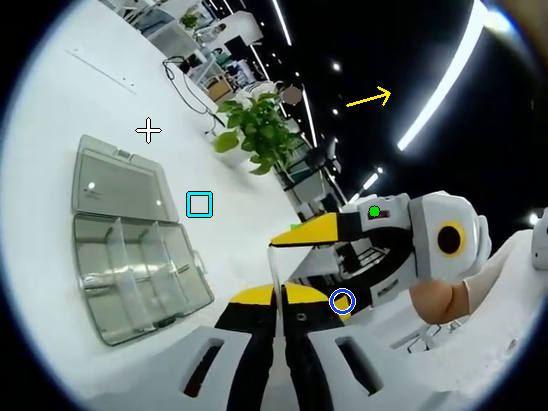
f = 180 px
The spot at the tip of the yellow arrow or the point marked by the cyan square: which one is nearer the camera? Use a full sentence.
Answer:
Checking the spot at the tip of the yellow arrow against the point marked by the cyan square, the one with less depth is the point marked by the cyan square.
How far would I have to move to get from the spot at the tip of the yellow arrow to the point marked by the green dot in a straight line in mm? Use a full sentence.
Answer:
Measured point to point, the spot at the tip of the yellow arrow and the point marked by the green dot are 3497 mm apart.
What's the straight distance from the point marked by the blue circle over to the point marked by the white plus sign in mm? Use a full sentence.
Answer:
The straight-line distance between the point marked by the blue circle and the point marked by the white plus sign is 451 mm.
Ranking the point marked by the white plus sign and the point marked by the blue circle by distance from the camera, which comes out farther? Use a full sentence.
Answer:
When the point marked by the white plus sign and the point marked by the blue circle are compared by camera distance, the farther is the point marked by the white plus sign.
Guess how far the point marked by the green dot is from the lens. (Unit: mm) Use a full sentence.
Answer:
Relative to the camera, the point marked by the green dot sits at a depth of 134 mm.
